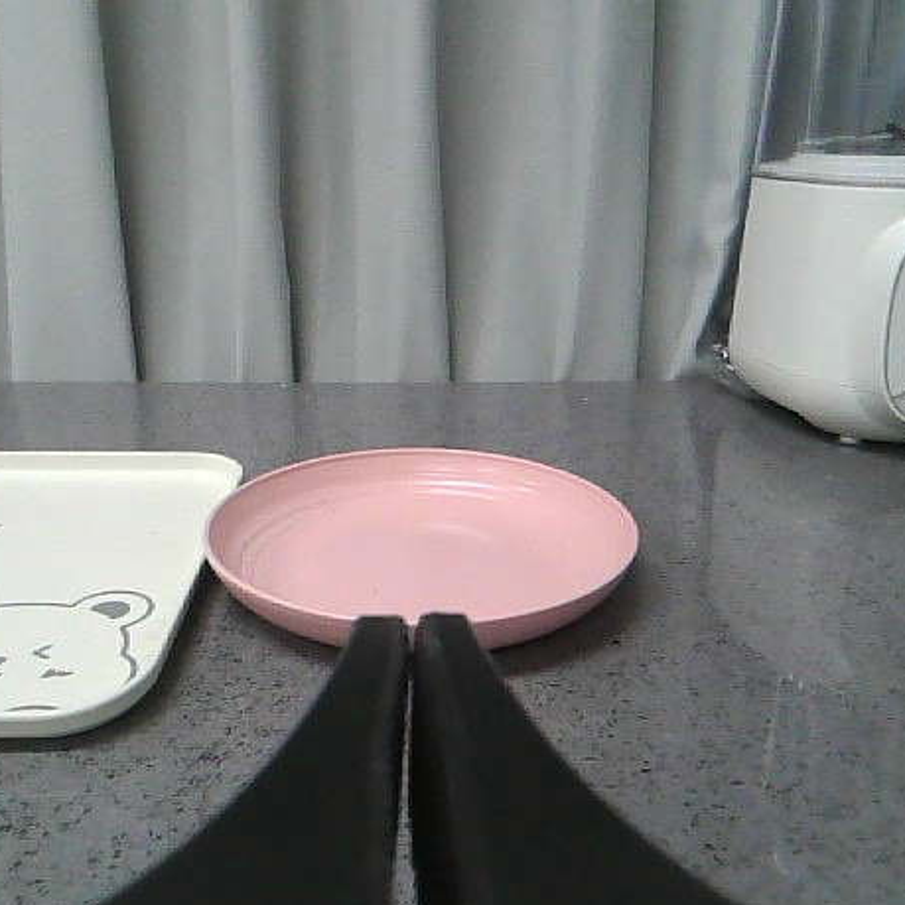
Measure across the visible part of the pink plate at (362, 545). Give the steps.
Physical size ≈ 19.0 cm
Edges: (207, 543), (635, 549)
Size in the image = √((635 − 207)² + (549 − 543)²) = 428 px
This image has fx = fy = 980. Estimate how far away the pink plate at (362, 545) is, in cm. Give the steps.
Distance from the camera = focal length × physical size ÷ size in the image = 980 × 19.0 ÷ 428 = 43.5 cm
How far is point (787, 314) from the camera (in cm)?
65.7
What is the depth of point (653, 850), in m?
0.071
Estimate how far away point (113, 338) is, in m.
0.788
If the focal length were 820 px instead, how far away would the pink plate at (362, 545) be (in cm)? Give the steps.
Distance from the camera = focal length × physical size ÷ size in the image = 820 × 19.0 ÷ 428 = 36.4 cm
